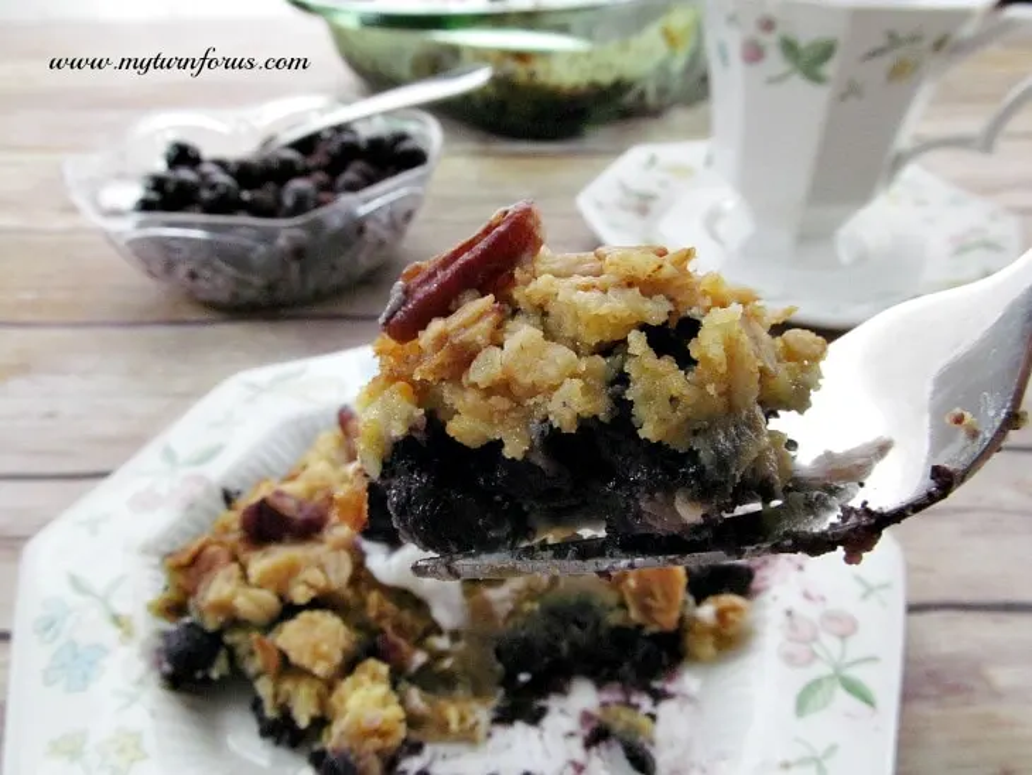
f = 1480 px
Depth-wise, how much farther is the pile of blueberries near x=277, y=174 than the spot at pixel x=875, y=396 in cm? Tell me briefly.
15.2 centimetres.
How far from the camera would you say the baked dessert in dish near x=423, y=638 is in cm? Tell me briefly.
The camera is 34.4 centimetres from the baked dessert in dish near x=423, y=638.
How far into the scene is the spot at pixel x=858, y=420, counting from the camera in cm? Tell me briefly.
Depth: 30.2 centimetres.
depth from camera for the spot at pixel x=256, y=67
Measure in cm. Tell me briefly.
That's 61.2 centimetres.
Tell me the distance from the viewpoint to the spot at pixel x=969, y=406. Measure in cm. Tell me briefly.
Roughly 28.3 centimetres from the viewpoint.
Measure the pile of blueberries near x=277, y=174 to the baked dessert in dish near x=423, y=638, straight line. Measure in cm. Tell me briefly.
The distance is about 17.5 centimetres.
